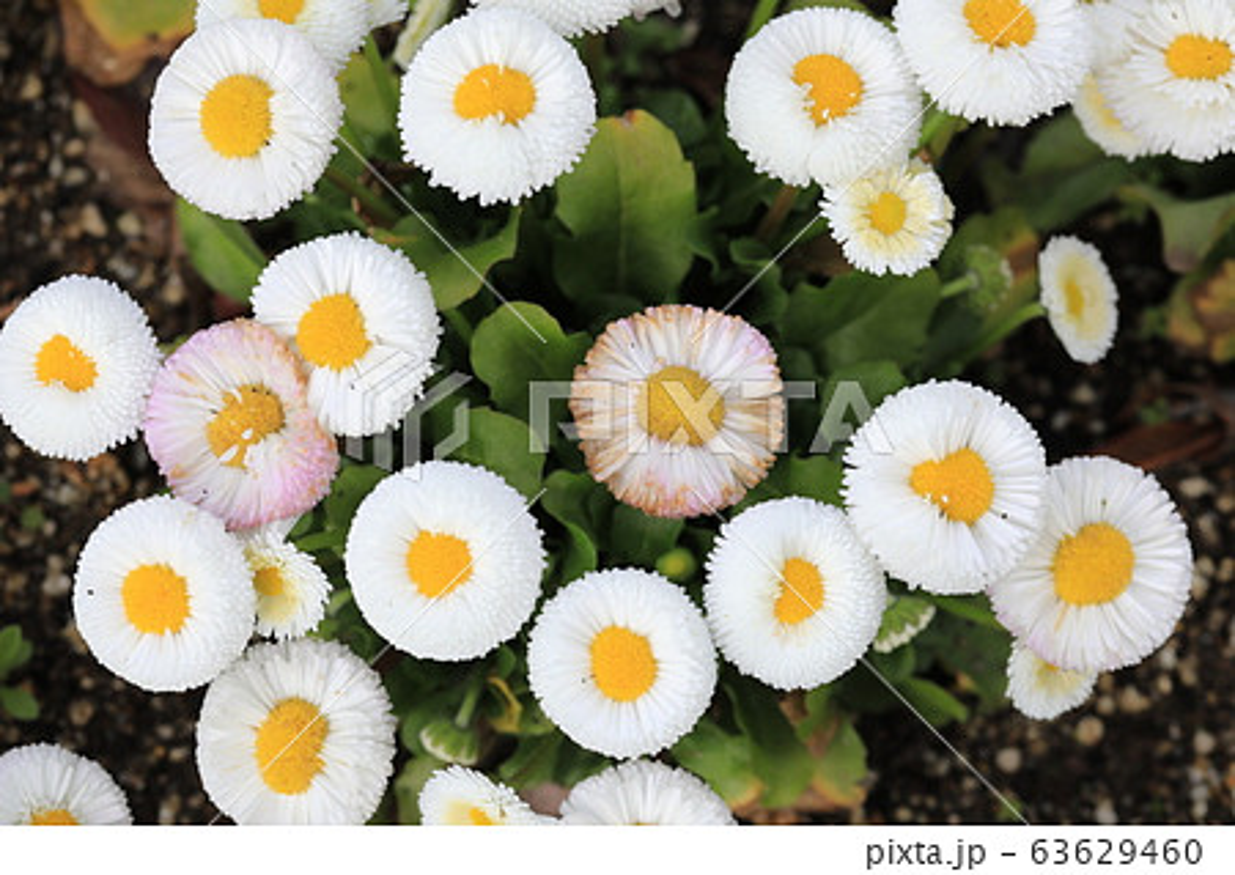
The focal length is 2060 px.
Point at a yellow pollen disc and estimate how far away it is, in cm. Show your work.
Pixel: (292, 747)
Edge pixels: (284, 794), (300, 700)
Size in the image = sqrt((300 - 284)^2 + (794 - 700)^2) = 95 px
Physical size: about 1.5 cm
Depth = focal length * physical size / size in the image = 2060 * 1.5 / 95 = 32.5 cm
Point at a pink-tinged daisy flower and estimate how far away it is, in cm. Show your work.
Pixel: (679, 410)
Edge pixels: (583, 451), (778, 368)
Size in the image = sqrt((778 - 583)^2 + (451 - 368)^2) = 212 px
Physical size: about 3.3 cm
Depth = focal length * physical size / size in the image = 2060 * 3.3 / 212 = 32.1 cm
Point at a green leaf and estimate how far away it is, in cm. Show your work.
Pixel: (627, 212)
Edge pixels: (613, 294), (646, 113)
Size in the image = sqrt((646 - 613)^2 + (294 - 113)^2) = 184 px
Physical size: about 3.2 cm
Depth = focal length * physical size / size in the image = 2060 * 3.2 / 184 = 35.8 cm
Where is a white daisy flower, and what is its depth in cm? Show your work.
Pixel: (1099, 569)
Edge pixels: (1063, 667), (1134, 470)
Size in the image = sqrt((1134 - 1063)^2 + (667 - 470)^2) = 209 px
Physical size: about 3.3 cm
Depth = focal length * physical size / size in the image = 2060 * 3.3 / 209 = 32.5 cm
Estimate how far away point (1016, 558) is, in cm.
31.2
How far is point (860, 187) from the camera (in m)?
0.332
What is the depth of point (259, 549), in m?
0.320
